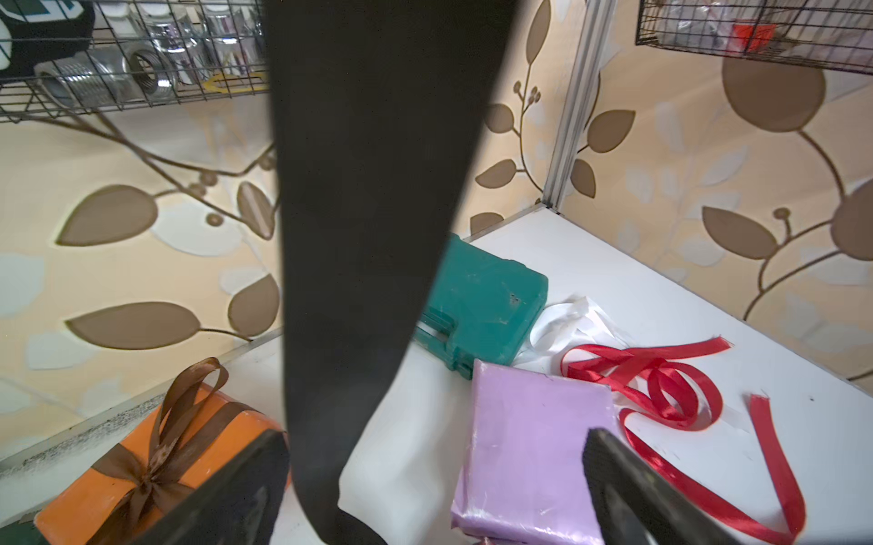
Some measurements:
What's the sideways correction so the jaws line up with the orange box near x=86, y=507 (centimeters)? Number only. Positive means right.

-27.9

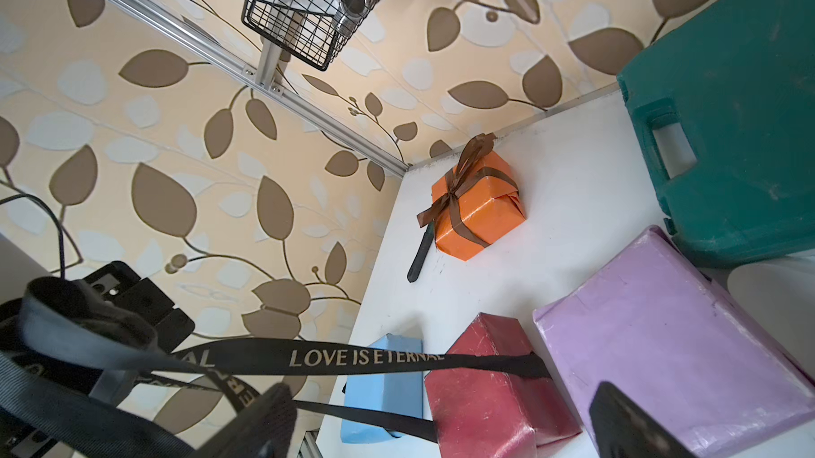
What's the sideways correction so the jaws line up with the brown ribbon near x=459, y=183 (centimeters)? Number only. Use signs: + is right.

+3.2

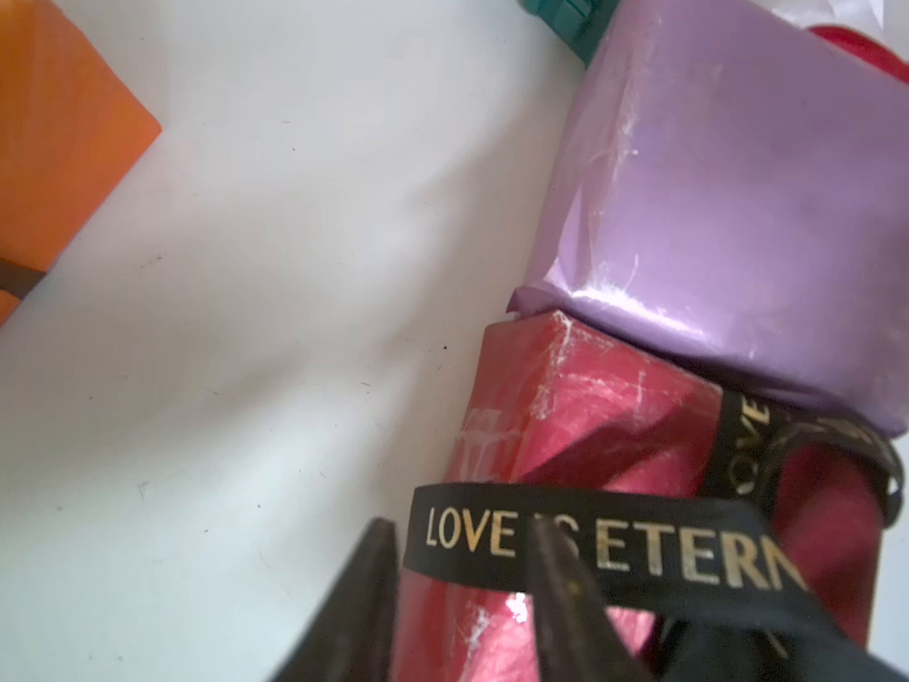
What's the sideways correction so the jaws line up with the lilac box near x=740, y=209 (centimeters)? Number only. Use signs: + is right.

+9.6

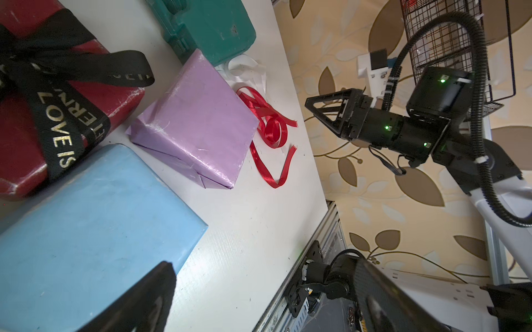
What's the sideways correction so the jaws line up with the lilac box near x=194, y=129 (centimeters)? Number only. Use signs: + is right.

-8.9

